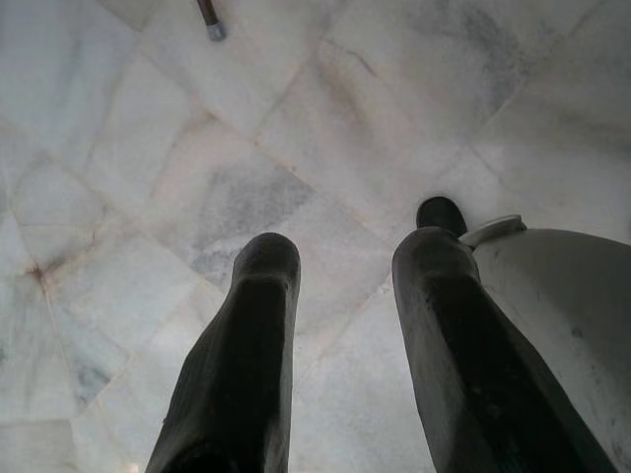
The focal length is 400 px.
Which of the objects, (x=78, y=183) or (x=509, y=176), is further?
(x=78, y=183)

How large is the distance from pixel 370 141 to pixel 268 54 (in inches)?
8.03

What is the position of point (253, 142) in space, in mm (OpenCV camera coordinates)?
(-101, -148, 626)

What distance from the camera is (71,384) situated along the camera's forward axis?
2.507ft

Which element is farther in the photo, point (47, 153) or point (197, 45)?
point (47, 153)

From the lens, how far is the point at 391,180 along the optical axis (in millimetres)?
595

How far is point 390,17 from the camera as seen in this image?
1.858 feet

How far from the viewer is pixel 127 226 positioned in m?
0.693

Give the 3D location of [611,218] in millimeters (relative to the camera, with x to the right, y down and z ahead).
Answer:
(405, -26, 547)

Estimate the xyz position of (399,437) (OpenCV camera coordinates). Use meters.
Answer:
(0.131, 0.322, 0.641)

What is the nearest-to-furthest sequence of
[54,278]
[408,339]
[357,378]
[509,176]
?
[408,339]
[509,176]
[357,378]
[54,278]

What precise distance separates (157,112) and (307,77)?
255 mm

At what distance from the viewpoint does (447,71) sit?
0.562 meters

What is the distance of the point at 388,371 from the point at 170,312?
38.4cm

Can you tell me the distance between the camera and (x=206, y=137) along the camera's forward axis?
2.101ft

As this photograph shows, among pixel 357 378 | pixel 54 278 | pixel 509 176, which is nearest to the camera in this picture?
pixel 509 176

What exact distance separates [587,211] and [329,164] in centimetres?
36.9

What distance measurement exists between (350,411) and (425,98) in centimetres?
50.1

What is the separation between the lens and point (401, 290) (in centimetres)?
9.0

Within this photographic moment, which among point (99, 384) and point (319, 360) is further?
point (99, 384)

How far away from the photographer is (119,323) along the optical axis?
0.723 meters

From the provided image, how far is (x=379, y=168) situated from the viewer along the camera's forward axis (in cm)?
59.6

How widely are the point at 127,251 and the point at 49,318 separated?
0.226m
